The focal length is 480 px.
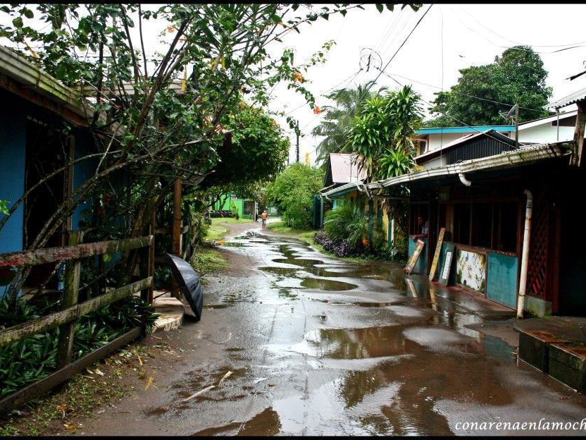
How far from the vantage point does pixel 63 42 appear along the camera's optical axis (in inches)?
206

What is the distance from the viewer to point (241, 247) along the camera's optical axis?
70.6 ft

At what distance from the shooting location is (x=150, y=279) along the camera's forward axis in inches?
253

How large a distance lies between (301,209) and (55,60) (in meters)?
29.0

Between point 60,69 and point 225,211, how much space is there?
45.7m

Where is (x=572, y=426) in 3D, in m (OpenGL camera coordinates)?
(2.40, -1.77, -4.16)

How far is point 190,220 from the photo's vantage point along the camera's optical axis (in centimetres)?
1267

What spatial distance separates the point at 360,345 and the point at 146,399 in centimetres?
319

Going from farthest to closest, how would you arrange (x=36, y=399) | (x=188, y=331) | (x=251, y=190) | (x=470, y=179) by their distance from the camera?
(x=251, y=190) → (x=470, y=179) → (x=188, y=331) → (x=36, y=399)

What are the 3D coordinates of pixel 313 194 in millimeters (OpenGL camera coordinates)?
(1419, 1825, -34121)

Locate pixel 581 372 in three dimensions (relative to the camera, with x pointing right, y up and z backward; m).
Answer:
(2.90, -1.53, -4.88)

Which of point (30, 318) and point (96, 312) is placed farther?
point (96, 312)

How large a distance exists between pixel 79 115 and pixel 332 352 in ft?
14.3

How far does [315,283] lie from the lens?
12.1 metres

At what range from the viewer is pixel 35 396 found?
12.5ft

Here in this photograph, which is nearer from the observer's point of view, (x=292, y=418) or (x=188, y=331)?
(x=292, y=418)

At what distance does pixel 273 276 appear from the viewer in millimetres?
12985

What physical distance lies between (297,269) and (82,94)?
10265 millimetres

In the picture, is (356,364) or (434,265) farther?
(434,265)

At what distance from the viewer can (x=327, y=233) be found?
76.1 ft

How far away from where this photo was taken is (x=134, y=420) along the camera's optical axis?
3987 mm

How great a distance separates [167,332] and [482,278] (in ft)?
23.9

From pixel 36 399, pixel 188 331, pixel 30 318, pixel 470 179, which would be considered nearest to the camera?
pixel 36 399
